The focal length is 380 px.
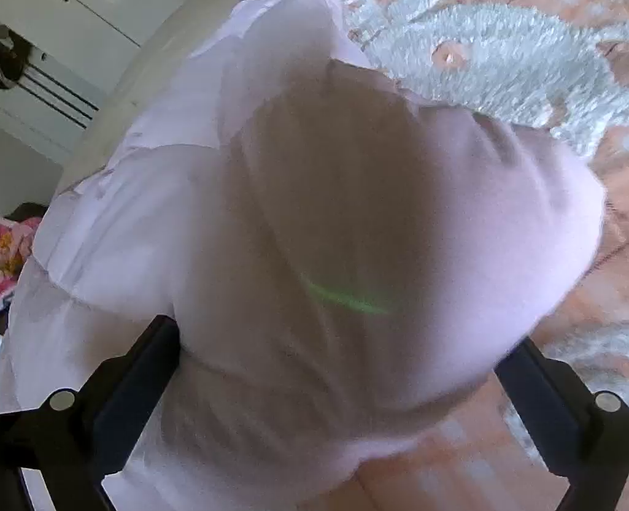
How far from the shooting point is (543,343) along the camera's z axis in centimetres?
11.1

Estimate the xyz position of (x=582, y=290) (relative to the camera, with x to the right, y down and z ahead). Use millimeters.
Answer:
(92, 15, 106)

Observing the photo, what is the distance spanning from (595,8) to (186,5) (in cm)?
134.6

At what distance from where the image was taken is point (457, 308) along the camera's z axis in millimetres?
71

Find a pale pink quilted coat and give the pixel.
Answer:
[339,242]

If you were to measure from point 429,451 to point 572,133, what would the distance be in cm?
13.8

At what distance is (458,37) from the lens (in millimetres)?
185

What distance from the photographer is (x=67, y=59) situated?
5.852 ft

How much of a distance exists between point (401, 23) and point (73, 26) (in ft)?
8.074

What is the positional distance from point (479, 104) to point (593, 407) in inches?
5.83

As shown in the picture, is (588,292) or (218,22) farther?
(218,22)

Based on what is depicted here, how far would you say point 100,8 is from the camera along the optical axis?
166.3 cm

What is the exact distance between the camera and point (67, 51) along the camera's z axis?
69.06 inches

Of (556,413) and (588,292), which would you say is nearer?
(556,413)

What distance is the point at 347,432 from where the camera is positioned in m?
0.083

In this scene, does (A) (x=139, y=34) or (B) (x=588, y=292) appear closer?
(B) (x=588, y=292)

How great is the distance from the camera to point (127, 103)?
827mm

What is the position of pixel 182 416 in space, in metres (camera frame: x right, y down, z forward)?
(-0.039, 0.048, 0.100)
